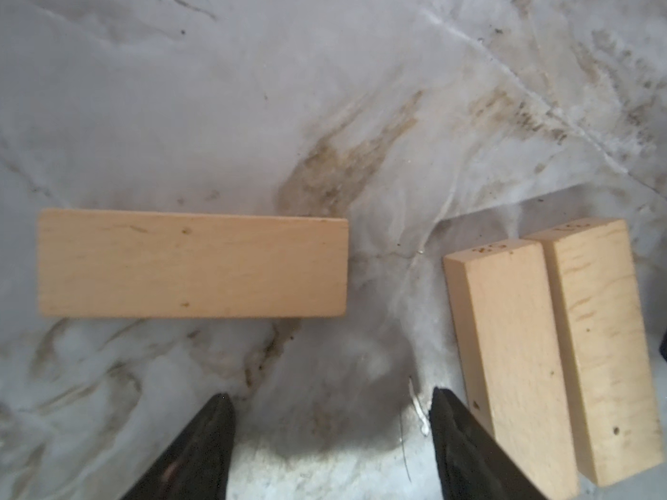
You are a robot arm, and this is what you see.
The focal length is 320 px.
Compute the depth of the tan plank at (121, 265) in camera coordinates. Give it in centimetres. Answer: 7.9 cm.
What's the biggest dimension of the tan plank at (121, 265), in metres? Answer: 0.075 m.
